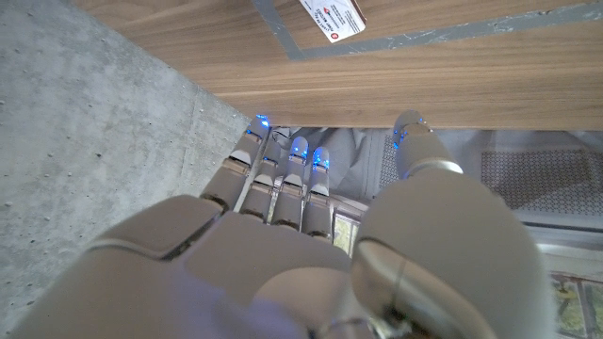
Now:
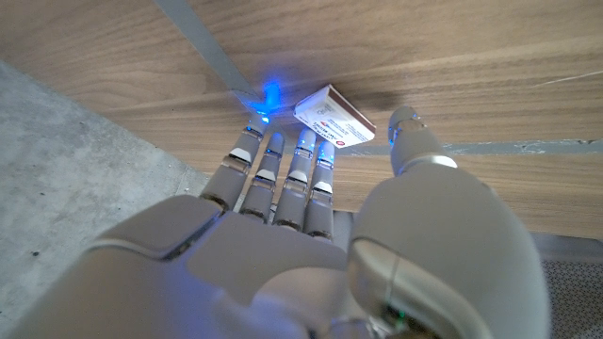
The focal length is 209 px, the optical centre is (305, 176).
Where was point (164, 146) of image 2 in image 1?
[176, 64]
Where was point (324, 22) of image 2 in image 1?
out of view
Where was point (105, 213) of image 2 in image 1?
[139, 126]
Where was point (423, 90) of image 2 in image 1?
out of view
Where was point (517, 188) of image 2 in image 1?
[494, 77]
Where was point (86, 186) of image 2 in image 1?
[120, 102]
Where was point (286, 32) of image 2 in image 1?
out of view
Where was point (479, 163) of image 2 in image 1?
[459, 49]
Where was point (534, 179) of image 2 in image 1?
[507, 63]
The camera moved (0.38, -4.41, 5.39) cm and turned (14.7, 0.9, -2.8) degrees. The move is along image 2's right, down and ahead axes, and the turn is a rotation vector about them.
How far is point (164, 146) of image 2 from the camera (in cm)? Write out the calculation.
In image 1: (176, 64)
Lens distortion: small, but non-square pixels can throw off triangulation
Estimated depth ≈ 31.2 cm
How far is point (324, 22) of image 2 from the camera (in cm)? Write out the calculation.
In image 1: out of view, so can't triangulate
Estimated depth ≈ 10.6 cm
